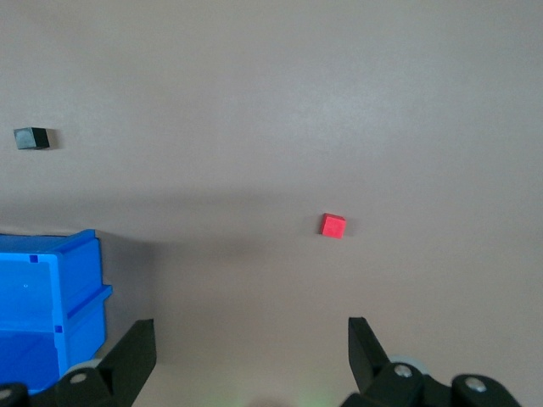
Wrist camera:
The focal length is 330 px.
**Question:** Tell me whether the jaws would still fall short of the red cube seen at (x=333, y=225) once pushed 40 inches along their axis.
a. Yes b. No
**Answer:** b. No

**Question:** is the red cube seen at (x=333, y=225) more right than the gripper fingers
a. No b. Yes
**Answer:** b. Yes

